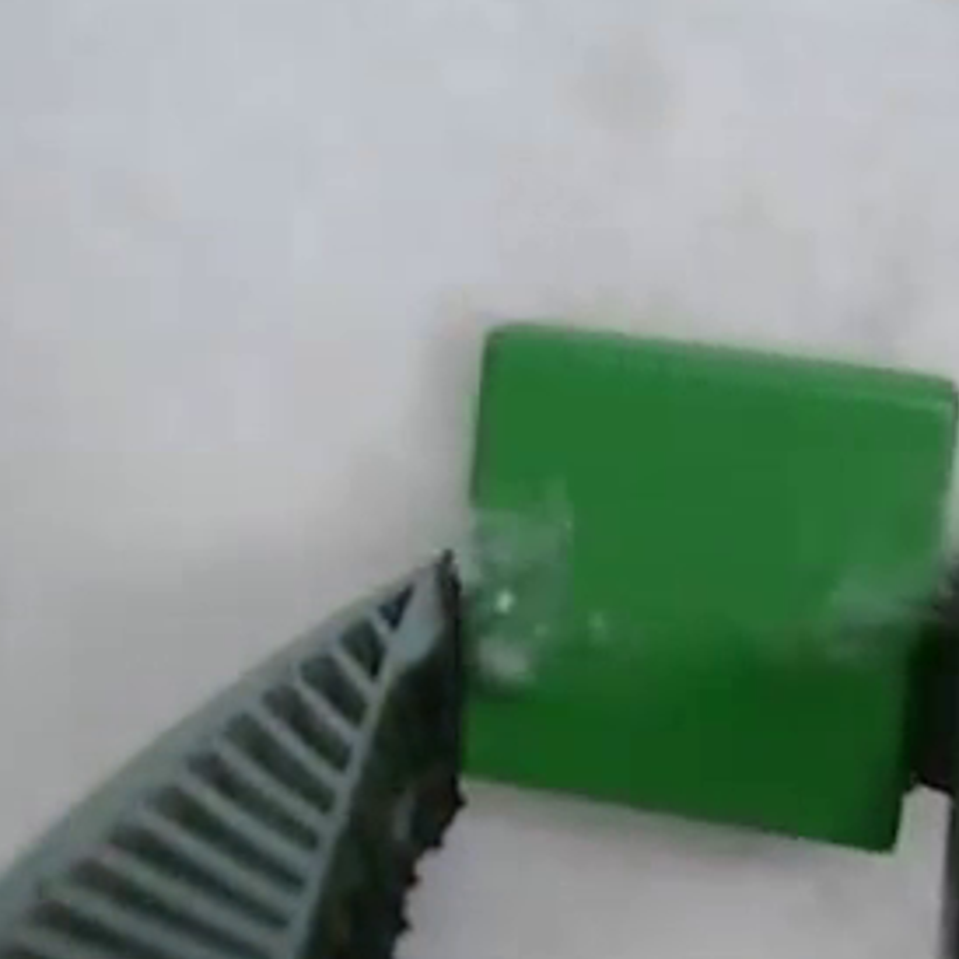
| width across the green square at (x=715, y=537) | 3.4 cm |
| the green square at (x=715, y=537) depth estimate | 11.3 cm |
